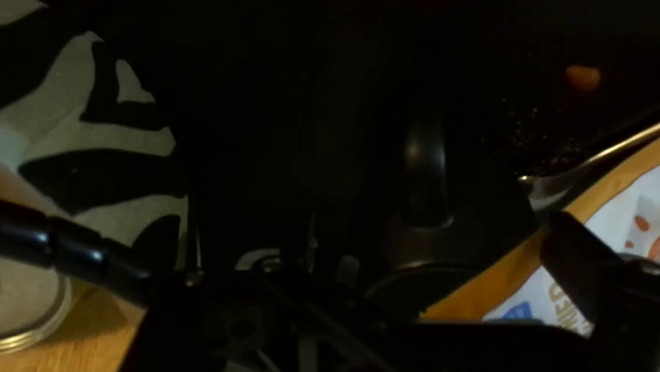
Question: What's the distance to the can @ x=19, y=296 from the camera position? A rough figure will do.
Answer: Approximately 13 centimetres

Question: How far is the can @ x=19, y=296 to the metal utensil @ x=555, y=184? A rough figure will do.
Answer: Approximately 27 centimetres

Question: hey which is further back, the black table @ x=327, y=68 or pixel x=505, y=257
Answer: The black table @ x=327, y=68

